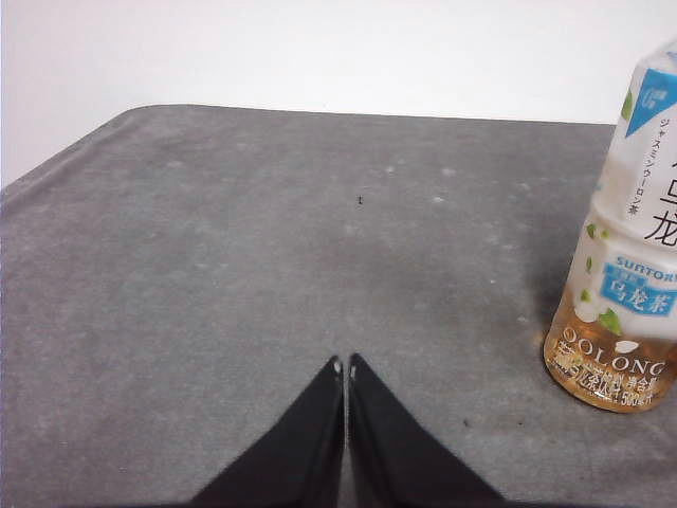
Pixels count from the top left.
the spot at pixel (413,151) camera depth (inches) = 22.3
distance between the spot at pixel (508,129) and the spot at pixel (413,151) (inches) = 6.3
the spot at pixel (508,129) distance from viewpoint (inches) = 25.2
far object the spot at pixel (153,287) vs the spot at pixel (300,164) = spot at pixel (300,164)
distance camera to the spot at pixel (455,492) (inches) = 2.7
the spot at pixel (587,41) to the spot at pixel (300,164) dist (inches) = 15.6
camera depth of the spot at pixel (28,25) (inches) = 25.0
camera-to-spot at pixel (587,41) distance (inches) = 23.7
